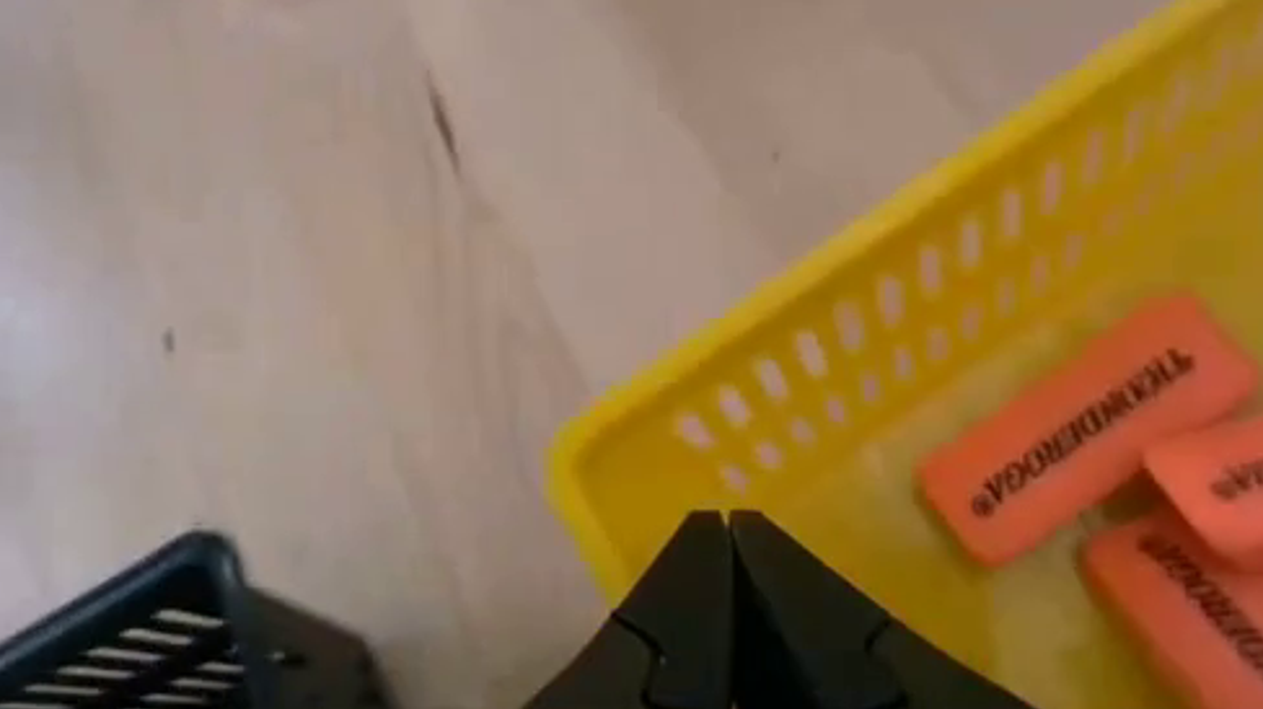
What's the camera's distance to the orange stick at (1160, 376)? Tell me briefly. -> The camera is 13.9cm from the orange stick at (1160, 376).
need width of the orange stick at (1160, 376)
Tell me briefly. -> About 2.0cm.
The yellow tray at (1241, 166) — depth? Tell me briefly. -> Roughly 14.4cm.
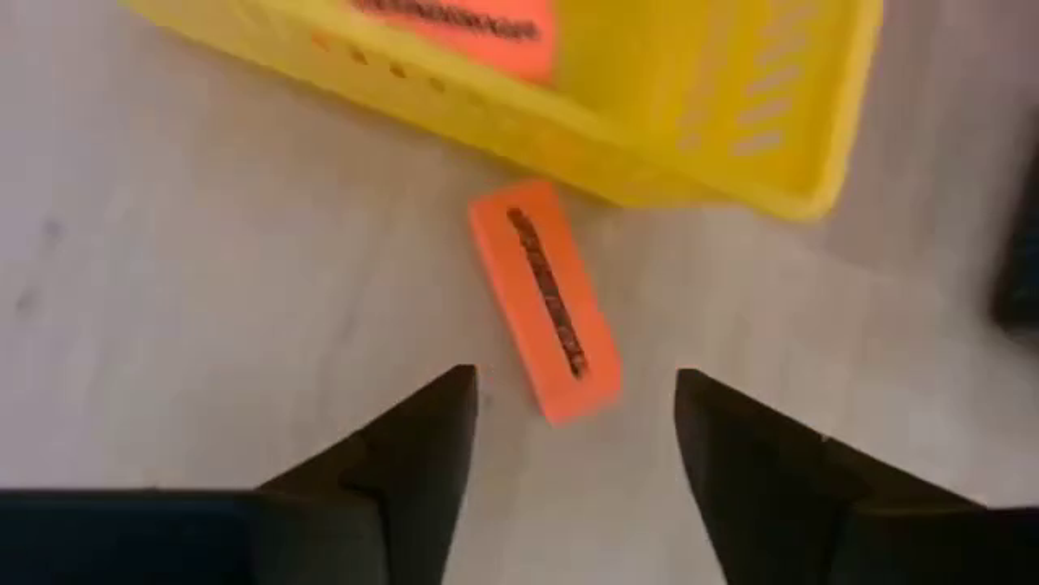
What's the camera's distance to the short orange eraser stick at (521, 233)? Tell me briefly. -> The camera is 13.2cm from the short orange eraser stick at (521, 233).
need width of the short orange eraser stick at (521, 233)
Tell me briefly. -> About 2.3cm.
